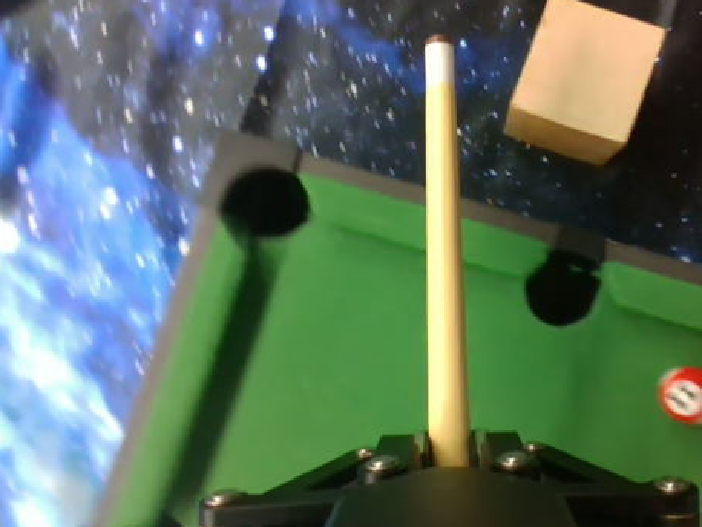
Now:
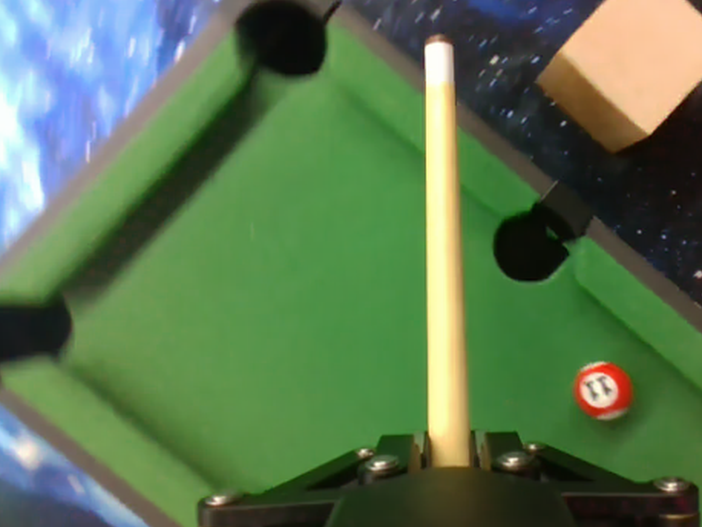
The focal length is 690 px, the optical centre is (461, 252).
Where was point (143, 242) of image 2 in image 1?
[219, 435]
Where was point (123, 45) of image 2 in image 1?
[132, 262]
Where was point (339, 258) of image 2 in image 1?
[395, 374]
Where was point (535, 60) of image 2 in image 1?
[495, 115]
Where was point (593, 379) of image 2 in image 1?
[675, 389]
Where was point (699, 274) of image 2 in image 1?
out of view
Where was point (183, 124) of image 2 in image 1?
[210, 318]
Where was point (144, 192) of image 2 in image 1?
[202, 391]
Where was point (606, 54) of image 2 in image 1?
[553, 89]
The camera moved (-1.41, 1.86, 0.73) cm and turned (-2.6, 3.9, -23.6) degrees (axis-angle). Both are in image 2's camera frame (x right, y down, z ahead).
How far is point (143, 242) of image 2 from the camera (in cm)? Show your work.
Match in image 1: (219, 435)
Lens distortion: small
With the camera's turn undone = (219, 435) rotated by (2.6, -3.9, 23.6) degrees = (120, 284)
Disparity in y = 284 − 242 = 42 px
Pixels from centre = 284 − 252 = 32 px
Depth = (focal length × move down − pixels from centre × move ahead) ÷ disparity = (690 × 1.86 − 32 × 0.73) ÷ 42 = (1283.4 − 23.36) ÷ 42 = 1260.04 ÷ 42 = 30.0 cm
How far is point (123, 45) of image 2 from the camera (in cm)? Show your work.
Match in image 1: (132, 262)
Lens distortion: small
With the camera's turn undone = (132, 262) rotated by (2.6, -3.9, 23.6) degrees = (103, 84)
Disparity in y = 84 − 45 = 39 px
Pixels from centre = 84 − 252 = -168 px
Depth = (focal length × move down − pixels from centre × move ahead) ÷ disparity = (690 × 1.86 − (-168) × 0.73) ÷ 39 = (1283.4 − (-122.64)) ÷ 39 = 1406.04 ÷ 39 = 36.1 cm
